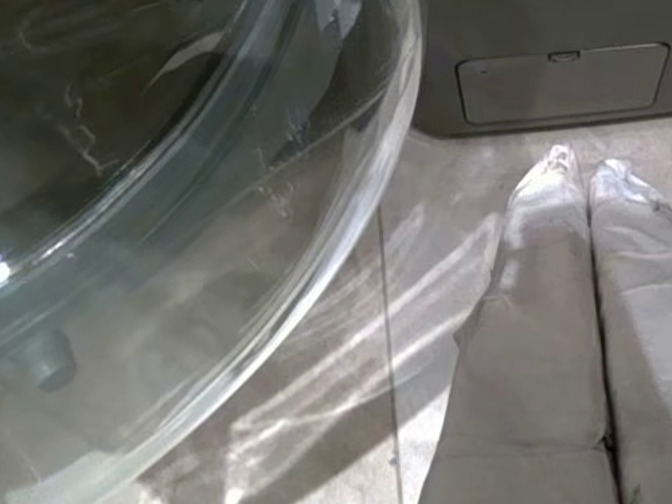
Q1. Estimate the distance from the camera to the surface at (366, 367). (Unit: metres)
A1. 0.745

Q2. For the surface at (571, 70) and the surface at (257, 399), whose distance to the camera is larger?
A2. surface at (257, 399)

Q3. What depth does the camera see the surface at (446, 211) at in metres?
A3. 0.770

Q4. Along the viewing direction, how far away is the surface at (311, 487) in metres?
A4. 0.727

Q5. camera to the surface at (450, 210) distance pls
(Unit: metres)
A5. 0.770

Q6. Estimate the distance from the camera to the surface at (457, 153). (Unit: metres)
A6. 0.783

Q7. Estimate the true distance between the surface at (450, 210) and the surface at (257, 399). (Unit: metres)
A7. 0.232

